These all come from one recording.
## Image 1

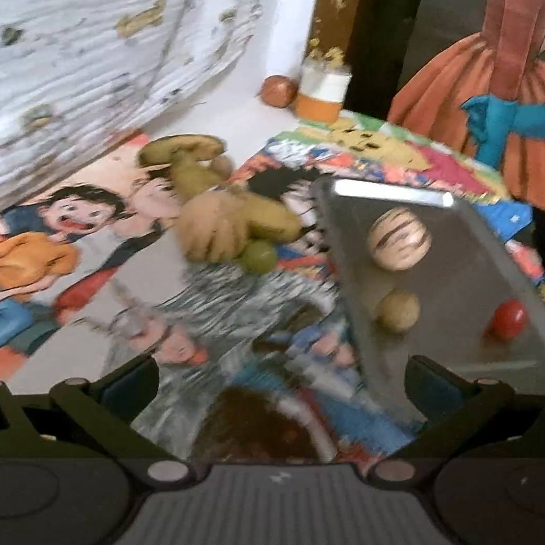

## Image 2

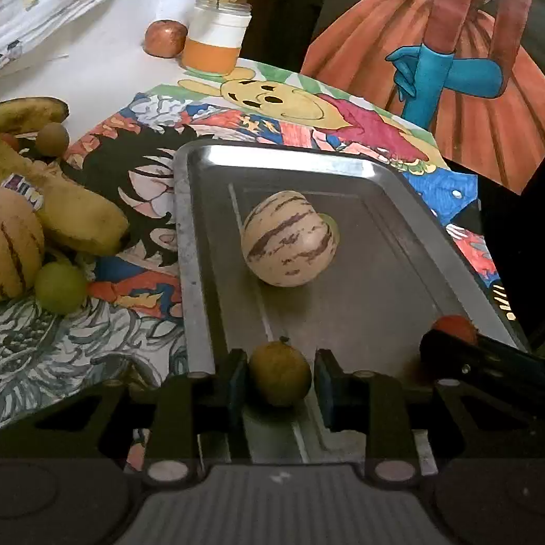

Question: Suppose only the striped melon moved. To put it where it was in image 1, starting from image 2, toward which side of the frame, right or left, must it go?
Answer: Right.

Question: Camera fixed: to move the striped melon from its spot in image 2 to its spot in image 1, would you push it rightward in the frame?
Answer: Yes.

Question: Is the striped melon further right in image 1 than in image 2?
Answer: Yes.

